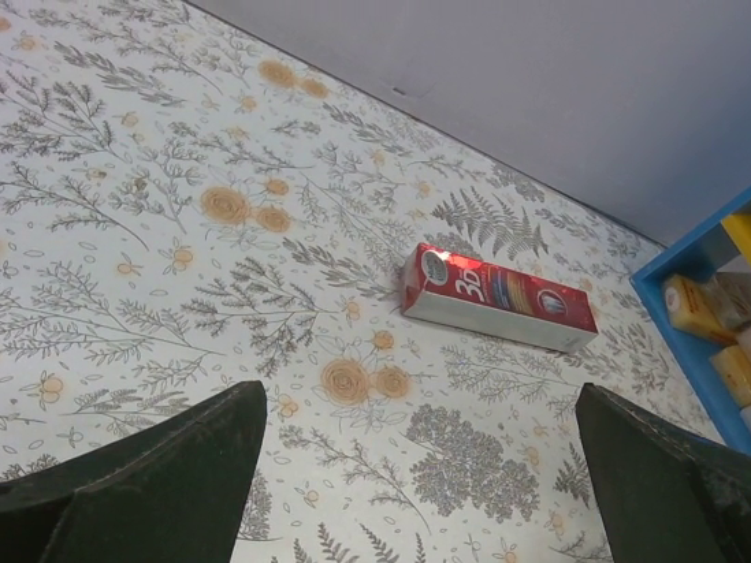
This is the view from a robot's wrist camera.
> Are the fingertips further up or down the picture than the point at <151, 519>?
up
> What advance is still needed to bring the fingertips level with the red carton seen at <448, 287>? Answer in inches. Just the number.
9.9
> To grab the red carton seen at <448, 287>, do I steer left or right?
right
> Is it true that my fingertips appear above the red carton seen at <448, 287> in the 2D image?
no
